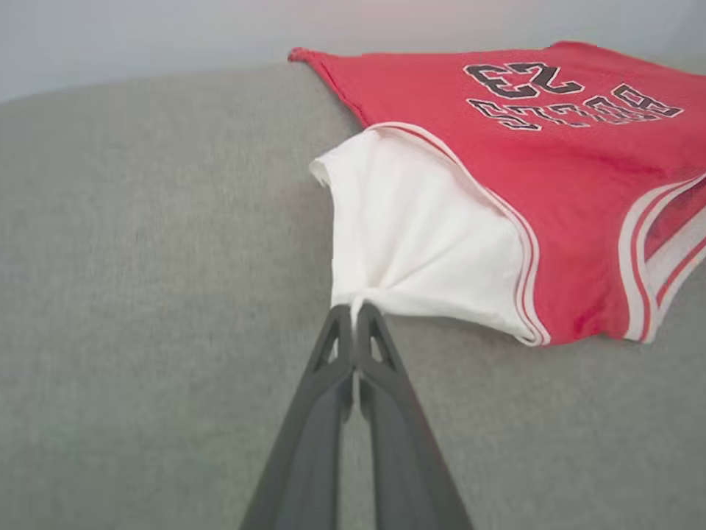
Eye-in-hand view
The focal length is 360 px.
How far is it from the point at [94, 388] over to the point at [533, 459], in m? 0.216 metres or so.
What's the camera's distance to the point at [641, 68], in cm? 35.1 centimetres or so.
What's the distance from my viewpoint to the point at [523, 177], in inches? Somewhere near 9.8 inches.
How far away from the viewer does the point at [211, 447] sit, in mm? The point at [211, 447] sits about 166 millimetres away.
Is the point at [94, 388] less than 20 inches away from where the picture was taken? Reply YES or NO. YES
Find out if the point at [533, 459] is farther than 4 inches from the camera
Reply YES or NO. YES
